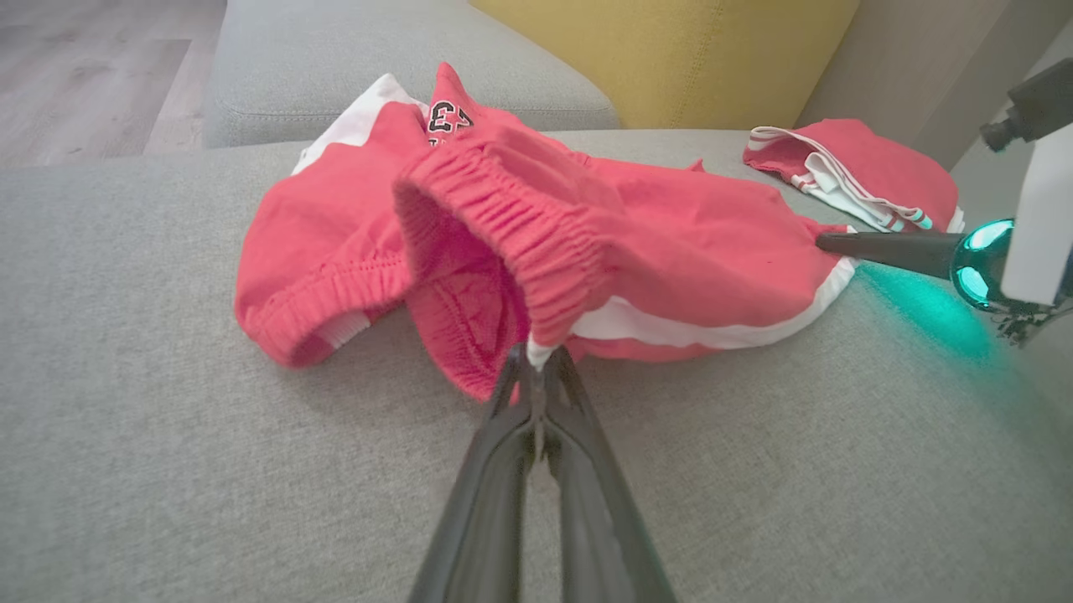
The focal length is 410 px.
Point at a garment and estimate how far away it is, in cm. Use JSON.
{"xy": [541, 244], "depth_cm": 8.6}
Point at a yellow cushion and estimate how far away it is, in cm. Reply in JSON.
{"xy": [702, 64], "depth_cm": 56.8}
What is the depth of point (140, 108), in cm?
110.8
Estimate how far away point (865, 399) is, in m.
0.19
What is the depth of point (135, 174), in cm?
24.6
